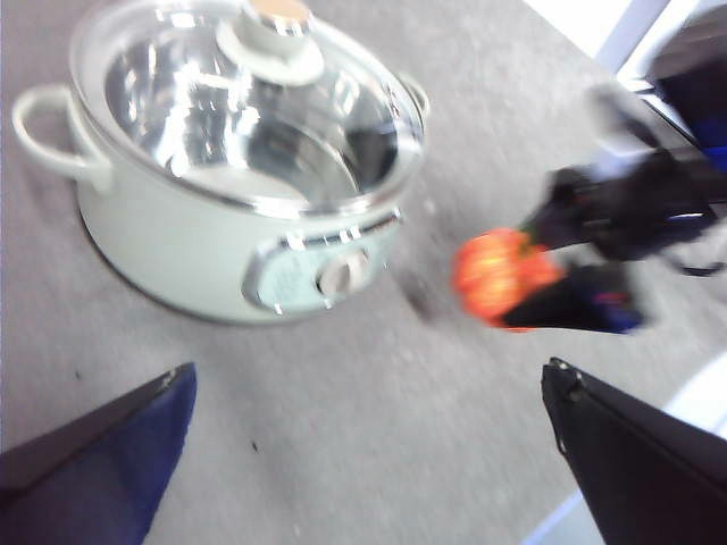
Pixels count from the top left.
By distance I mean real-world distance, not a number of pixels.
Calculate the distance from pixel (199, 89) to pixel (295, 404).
Approximately 27.4 cm.
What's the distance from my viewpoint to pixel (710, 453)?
Approximately 8.5 cm.
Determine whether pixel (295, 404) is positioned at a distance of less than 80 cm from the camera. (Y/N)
Y.
